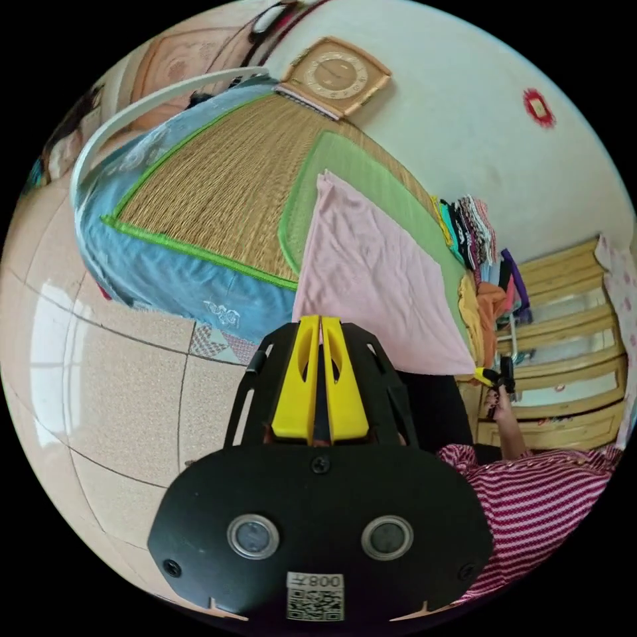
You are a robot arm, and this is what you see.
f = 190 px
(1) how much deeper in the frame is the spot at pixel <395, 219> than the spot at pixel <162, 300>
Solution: 27.8 centimetres
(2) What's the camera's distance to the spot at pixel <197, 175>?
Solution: 21.5 centimetres
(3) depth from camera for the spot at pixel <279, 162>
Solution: 32.1 centimetres
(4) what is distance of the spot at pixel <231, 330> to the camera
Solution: 41.3 centimetres
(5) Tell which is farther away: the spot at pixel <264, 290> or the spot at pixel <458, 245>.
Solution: the spot at pixel <458, 245>
